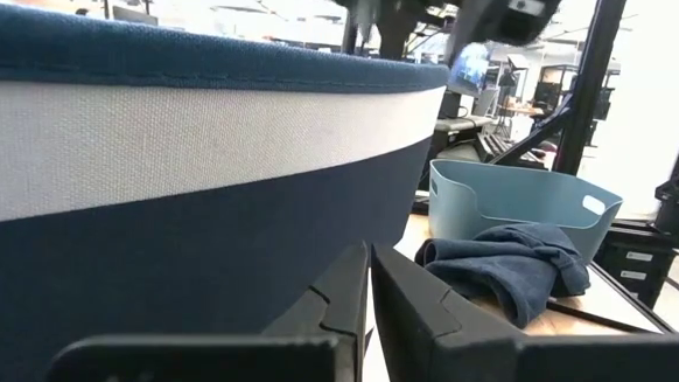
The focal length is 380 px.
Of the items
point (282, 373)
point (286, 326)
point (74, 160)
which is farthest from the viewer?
point (74, 160)

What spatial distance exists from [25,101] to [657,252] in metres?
0.96

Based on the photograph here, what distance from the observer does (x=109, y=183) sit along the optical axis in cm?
8.9

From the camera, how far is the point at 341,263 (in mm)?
89

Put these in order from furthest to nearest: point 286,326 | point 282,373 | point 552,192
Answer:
point 552,192, point 286,326, point 282,373

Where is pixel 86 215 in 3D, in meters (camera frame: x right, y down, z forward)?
(-0.061, 0.006, 0.089)

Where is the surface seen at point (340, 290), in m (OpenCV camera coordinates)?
(0.000, 0.019, 0.074)

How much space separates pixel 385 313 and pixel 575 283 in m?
0.46

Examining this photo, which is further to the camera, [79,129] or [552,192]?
[552,192]

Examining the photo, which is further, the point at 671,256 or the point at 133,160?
the point at 671,256

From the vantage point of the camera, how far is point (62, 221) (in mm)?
87

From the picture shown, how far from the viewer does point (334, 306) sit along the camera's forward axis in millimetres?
67

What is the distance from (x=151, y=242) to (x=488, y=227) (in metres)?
0.53

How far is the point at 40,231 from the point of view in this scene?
8.5cm

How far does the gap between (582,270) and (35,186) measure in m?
0.54

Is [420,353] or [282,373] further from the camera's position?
[420,353]

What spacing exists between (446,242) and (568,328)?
0.532 feet

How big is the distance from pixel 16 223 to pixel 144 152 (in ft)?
0.10

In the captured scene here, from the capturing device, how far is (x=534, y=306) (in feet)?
1.35

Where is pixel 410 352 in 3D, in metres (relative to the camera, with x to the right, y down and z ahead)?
(0.013, 0.031, 0.072)

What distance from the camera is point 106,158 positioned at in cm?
8.7

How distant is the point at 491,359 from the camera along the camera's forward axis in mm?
42

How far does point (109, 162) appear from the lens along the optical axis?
8.8cm
